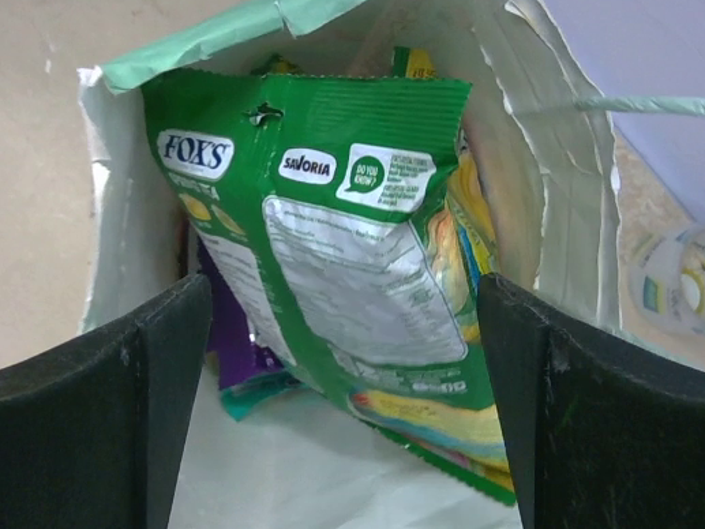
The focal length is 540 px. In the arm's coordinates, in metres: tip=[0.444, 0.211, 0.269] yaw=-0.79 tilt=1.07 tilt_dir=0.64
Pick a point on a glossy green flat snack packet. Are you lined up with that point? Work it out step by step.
Glossy green flat snack packet: at (338, 247)
Spot straight below the gripper: (335, 285)
Offset right in the picture ≈ -0.001 m
Offset up in the picture ≈ 0.010 m
Picture right, in the arm's axes = (cos(yaw), sin(yaw)) = (cos(-0.79), sin(-0.79)) = (0.704, -0.710)
Picture up, in the arm's axes = (-sin(yaw), cos(yaw)) = (0.710, 0.704)
Move = offset right · picture right + offset up · picture up = -0.001 · (0.704, -0.710) + 0.010 · (0.710, 0.704) = (0.006, 0.008) m
Target = tip + move = (0.444, 0.211) + (0.006, 0.008) = (0.450, 0.219) m
Distance to move = √(0.006² + 0.008²) = 0.010 m
Lined up (within 0.02 m)? 0.010 < 0.02, so yes
